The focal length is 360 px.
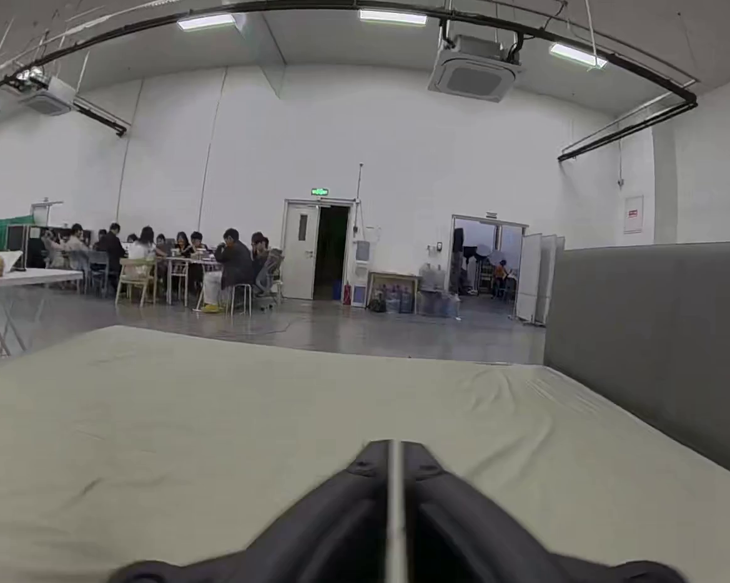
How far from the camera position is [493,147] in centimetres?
720.8

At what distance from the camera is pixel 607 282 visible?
98.7 centimetres

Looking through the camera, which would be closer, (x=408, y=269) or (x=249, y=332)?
(x=249, y=332)

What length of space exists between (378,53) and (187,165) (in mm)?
4890

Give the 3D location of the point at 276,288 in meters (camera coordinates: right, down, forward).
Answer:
(-1.723, -0.065, 6.827)

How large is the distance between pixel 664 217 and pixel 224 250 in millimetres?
8716

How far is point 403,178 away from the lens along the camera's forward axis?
7296 mm

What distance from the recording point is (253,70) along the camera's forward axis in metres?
7.069

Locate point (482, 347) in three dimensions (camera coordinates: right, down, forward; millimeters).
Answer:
(1521, 732, 4411)

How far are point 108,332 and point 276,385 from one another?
921 millimetres

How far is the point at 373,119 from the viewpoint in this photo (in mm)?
7186

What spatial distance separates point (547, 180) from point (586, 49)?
451.9 cm

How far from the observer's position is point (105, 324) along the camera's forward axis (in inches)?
136.31

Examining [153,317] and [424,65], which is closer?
[153,317]

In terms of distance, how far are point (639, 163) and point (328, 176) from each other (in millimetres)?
7271

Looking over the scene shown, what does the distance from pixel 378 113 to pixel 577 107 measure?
16.441 feet

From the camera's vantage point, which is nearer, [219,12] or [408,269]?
[219,12]

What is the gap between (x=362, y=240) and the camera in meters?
7.347

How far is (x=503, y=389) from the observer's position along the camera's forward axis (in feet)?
3.387

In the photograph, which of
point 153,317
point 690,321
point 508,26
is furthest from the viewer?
point 153,317

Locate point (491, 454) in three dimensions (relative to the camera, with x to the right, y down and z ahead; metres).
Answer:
(0.246, 0.325, 0.627)

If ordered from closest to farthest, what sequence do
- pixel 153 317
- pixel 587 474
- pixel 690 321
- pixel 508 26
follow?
pixel 587 474 < pixel 690 321 < pixel 508 26 < pixel 153 317

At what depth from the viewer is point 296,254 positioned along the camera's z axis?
7584 millimetres
